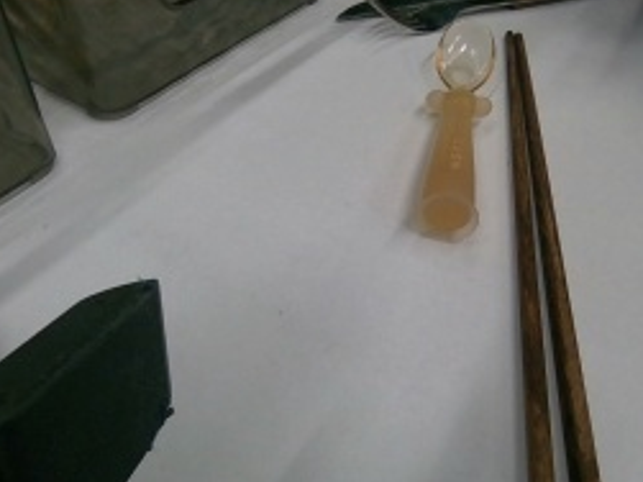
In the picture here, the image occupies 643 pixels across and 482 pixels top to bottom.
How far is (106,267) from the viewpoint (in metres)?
0.172

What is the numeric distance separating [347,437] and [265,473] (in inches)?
0.87

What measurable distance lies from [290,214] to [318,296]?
0.036m

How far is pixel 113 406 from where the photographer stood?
3.08 inches

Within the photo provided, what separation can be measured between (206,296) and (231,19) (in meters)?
0.138

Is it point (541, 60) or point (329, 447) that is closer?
point (329, 447)

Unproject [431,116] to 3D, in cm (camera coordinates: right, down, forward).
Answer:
(4.8, -5.3, 23.9)

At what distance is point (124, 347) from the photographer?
0.080 metres

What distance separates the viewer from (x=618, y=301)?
17.6 cm

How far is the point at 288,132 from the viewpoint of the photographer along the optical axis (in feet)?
0.734

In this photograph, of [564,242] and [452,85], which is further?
[452,85]

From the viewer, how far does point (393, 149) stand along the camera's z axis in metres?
0.220

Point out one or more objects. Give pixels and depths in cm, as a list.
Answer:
- orange spoon (454, 152): 19.6 cm
- chopsticks (559, 306): 16.5 cm

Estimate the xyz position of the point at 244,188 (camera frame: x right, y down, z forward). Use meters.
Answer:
(-0.026, -0.018, 0.200)

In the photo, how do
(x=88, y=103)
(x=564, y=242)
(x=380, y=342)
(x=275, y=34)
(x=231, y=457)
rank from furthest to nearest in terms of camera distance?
(x=275, y=34) → (x=88, y=103) → (x=564, y=242) → (x=380, y=342) → (x=231, y=457)

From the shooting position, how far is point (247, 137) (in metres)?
0.219

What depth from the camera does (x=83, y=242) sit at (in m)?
0.178

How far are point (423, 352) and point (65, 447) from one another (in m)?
0.108
